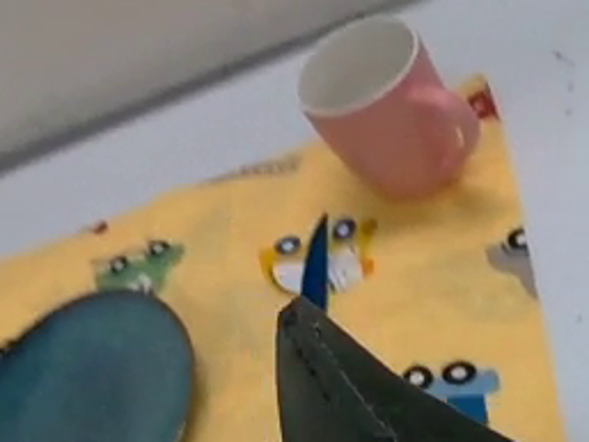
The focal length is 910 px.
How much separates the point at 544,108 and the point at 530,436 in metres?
0.226

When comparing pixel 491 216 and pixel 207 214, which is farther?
pixel 207 214

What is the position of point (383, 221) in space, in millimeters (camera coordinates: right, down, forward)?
(56, 0, 605)

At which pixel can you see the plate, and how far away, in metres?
(79, 431), 0.609 metres

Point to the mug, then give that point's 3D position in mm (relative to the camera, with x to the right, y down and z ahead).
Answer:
(383, 104), at (49, -67, 531)

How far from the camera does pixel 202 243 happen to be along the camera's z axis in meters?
0.677

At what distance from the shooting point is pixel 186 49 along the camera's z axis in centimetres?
82.3

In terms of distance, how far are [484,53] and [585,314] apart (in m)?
0.235

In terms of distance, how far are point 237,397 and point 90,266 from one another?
0.219m

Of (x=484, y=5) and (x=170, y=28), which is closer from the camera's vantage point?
(x=484, y=5)

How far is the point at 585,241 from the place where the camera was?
1.728ft

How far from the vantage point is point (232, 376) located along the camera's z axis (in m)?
0.581

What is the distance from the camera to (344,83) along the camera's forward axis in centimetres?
58.9

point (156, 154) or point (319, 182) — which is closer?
point (319, 182)

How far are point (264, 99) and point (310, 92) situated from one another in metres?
0.189

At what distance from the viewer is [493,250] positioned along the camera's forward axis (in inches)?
21.62

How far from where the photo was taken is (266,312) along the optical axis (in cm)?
60.2

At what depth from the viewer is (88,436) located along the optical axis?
1.977 feet

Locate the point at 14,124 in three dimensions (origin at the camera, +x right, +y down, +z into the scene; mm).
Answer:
(-285, -98, 895)
